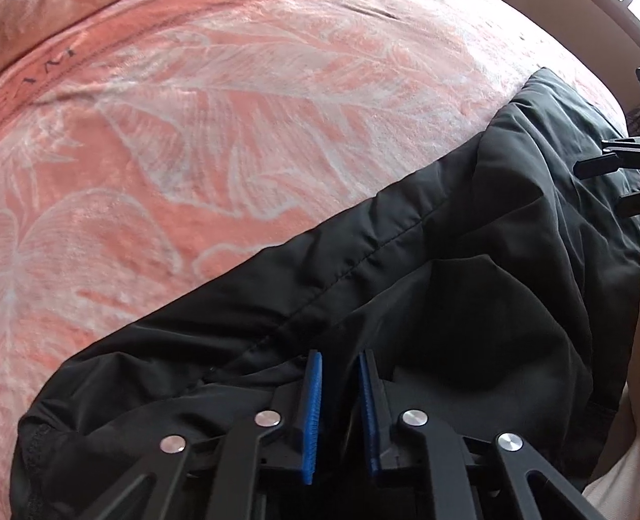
Q: In this image, is the point at column 379, row 110 over 120 millimeters away from the camera? Yes or no?
A: yes
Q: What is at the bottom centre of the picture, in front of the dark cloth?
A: It is a black gripper with two fingers that have blue inner pads.
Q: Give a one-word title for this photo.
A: Laundry
Q: Is the point at column 330, row 34 nearer the camera than the pink bed near column 187, row 135, or is it the reverse?
A: It's the pink bed near column 187, row 135.
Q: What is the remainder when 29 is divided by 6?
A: The remainder is 5.
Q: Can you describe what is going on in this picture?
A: A black, wrinkled piece of fabric or clothing lies across a soft pinkish-orange cover with a pale leaf pattern. Dark gripper fingers with blue inner pads reach in from the bottom edge, and part of another dark device shows at the right edge.
Q: Looking at this photo, what's the depth of the point at column 277, row 439?
A: Estimated at 70 millimeters.
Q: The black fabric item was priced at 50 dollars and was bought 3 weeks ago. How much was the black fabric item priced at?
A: The black fabric item was priced at 50 dollars.
